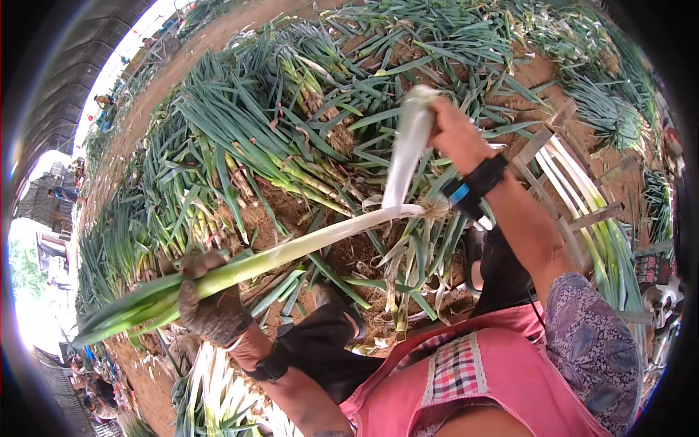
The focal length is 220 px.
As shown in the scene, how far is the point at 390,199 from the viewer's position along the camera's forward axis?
0.343 m

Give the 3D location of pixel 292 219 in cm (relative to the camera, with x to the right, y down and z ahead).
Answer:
(-22.1, -3.2, 82.3)

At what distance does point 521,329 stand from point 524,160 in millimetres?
487

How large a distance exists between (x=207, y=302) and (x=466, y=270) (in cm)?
70.6

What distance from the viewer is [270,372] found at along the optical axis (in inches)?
9.24

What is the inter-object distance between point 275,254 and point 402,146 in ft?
0.790

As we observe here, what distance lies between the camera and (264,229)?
845 millimetres

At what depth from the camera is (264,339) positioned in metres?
0.257

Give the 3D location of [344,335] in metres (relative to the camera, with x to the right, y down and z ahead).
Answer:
(-0.019, 0.275, 0.526)

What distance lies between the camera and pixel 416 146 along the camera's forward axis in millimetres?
308

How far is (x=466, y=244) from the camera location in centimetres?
67.2

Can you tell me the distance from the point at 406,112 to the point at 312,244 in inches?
9.66

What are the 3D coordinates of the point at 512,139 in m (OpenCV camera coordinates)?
(0.655, -0.359, 0.685)

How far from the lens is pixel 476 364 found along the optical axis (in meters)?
0.186

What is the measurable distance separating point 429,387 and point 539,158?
665mm

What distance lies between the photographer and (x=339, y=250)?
0.748 metres

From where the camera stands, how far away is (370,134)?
82.8 cm

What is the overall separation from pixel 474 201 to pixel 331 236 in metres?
0.209
